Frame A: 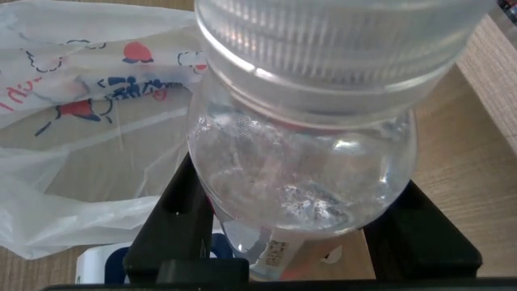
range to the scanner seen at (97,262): 17.3 centimeters
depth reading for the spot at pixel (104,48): 25.6 centimeters
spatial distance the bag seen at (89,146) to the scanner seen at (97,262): 12.9 centimeters
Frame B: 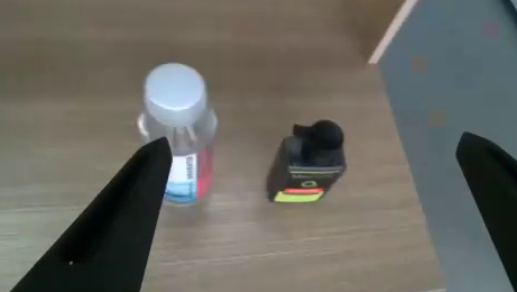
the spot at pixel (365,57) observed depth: 57.6 centimeters
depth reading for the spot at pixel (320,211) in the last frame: 44.1 centimeters
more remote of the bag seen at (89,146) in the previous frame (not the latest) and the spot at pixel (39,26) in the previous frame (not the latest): the bag seen at (89,146) in the previous frame (not the latest)
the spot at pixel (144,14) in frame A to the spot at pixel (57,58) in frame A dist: 8.7 centimeters
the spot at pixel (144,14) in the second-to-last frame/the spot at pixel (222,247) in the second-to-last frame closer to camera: the spot at pixel (222,247) in the second-to-last frame
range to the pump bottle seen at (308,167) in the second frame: 36.3 centimeters
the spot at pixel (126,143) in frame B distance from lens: 43.7 centimeters
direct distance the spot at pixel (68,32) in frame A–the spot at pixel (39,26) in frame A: 2.0 centimeters
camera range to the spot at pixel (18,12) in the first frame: 19.8 centimeters
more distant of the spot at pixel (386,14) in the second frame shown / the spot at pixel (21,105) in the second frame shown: the spot at pixel (386,14) in the second frame shown
